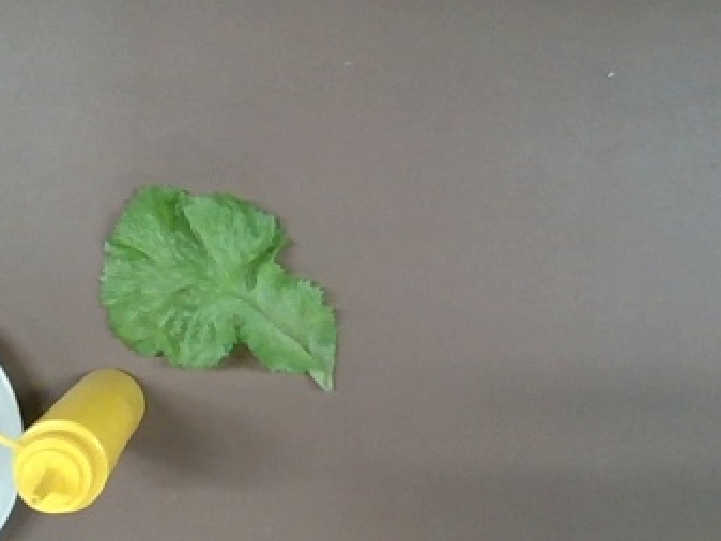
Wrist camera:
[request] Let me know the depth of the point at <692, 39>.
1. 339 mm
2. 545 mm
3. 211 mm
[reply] 2
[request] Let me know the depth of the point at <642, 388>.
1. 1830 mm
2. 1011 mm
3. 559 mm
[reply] 3
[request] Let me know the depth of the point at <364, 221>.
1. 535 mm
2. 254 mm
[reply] 1
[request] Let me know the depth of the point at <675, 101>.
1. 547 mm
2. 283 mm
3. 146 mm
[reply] 1
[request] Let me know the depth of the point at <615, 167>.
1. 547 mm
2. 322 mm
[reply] 1
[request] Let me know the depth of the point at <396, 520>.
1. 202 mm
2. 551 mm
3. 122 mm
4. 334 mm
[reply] 2
